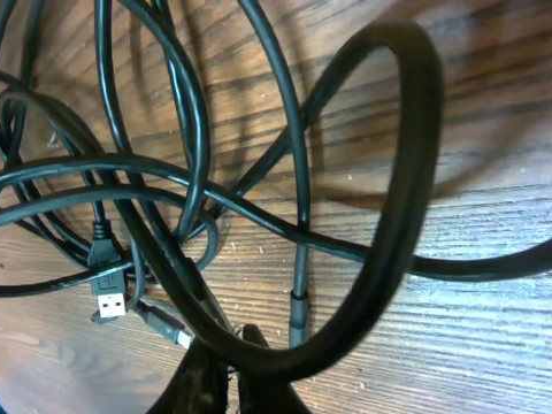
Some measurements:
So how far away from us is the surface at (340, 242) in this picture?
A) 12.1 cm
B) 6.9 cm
A) 12.1 cm
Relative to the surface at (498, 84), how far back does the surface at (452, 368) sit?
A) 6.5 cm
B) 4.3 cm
B) 4.3 cm
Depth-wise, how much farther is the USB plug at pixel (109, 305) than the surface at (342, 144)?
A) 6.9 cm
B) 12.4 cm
A) 6.9 cm
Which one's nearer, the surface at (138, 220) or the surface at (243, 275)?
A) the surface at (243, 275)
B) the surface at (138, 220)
B) the surface at (138, 220)
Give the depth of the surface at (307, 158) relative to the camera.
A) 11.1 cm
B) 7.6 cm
A) 11.1 cm
